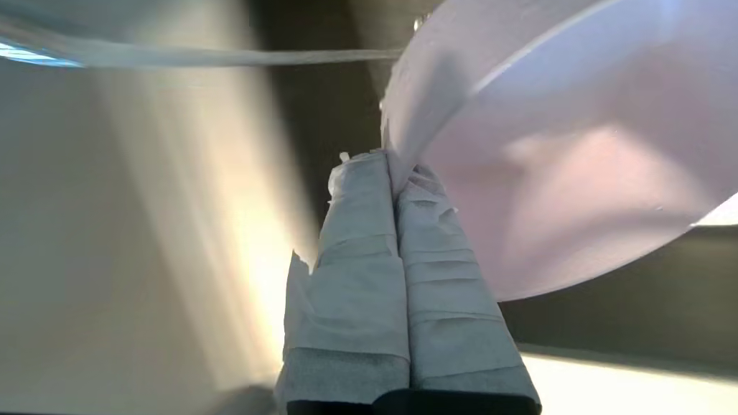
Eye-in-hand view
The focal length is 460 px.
which is deeper pixel [382, 66] or pixel [673, 334]
Use a full sentence.
From the camera's viewpoint, the farther of pixel [382, 66] and pixel [673, 334] is pixel [382, 66].
i need the depth for pixel [349, 31]
A rough figure will do. Tell me briefly.
The distance from the camera to pixel [349, 31] is 570 millimeters.
From this vantage point, how far off is pixel [269, 87]? A rough figure will do. Tell me briefly.
Looking through the camera, pixel [269, 87] is about 503 millimeters away.
